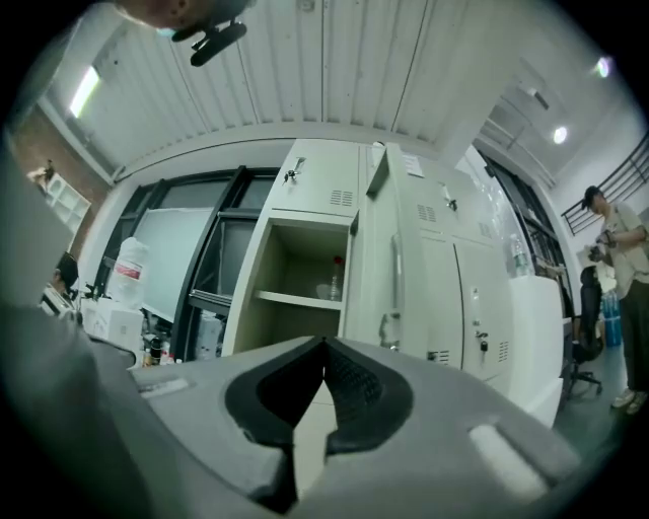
measured distance the edge-on door seen at 381,263 to pixel 240,274 (millimetres):
344
farther item, the edge-on door seen at 381,263 vs pixel 448,215:
pixel 448,215
pixel 328,266 z-depth (millimetres):
762
pixel 438,180 depth value (millimetres):
523
pixel 234,245 compared to pixel 240,274, nearer:
pixel 240,274
range pixel 448,215 to pixel 379,193 (millimetres):
400
